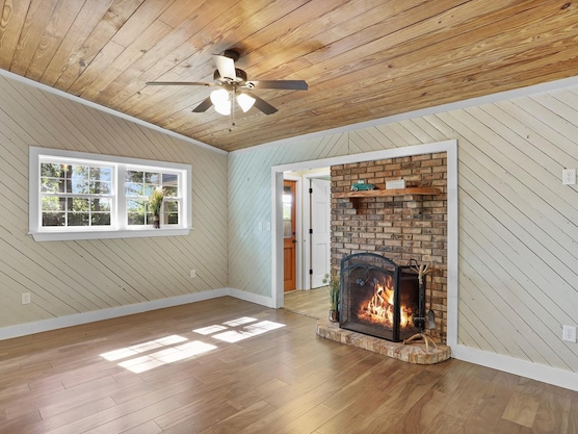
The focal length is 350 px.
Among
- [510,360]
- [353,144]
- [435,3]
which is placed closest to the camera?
[435,3]

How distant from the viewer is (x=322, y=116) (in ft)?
13.2

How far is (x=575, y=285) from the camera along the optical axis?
281 cm

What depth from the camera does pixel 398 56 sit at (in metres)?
2.66

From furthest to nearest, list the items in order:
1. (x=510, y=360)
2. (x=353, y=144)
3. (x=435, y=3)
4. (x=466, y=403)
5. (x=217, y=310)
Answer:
(x=217, y=310), (x=353, y=144), (x=510, y=360), (x=466, y=403), (x=435, y=3)

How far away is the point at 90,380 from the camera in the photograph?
293 cm

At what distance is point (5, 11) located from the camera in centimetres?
273

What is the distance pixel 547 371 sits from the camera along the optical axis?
9.54ft

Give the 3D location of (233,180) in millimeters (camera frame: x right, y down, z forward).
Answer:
(-959, -629, 6003)

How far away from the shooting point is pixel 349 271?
404 centimetres

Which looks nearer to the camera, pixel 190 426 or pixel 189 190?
pixel 190 426

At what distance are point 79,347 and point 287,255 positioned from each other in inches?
140

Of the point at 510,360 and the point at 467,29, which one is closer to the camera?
the point at 467,29

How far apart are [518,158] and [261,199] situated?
346 centimetres

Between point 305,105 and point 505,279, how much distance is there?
102 inches

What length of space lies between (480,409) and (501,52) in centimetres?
255

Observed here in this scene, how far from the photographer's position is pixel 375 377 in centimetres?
299

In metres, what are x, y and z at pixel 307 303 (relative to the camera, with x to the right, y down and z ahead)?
(0.29, 1.38, 5.58)

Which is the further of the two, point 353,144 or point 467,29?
point 353,144

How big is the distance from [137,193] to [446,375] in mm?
4514

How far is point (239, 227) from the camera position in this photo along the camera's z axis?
591 cm

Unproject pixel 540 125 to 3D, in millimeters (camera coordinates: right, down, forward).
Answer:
(2126, -775, 2942)

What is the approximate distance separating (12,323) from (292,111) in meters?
4.01
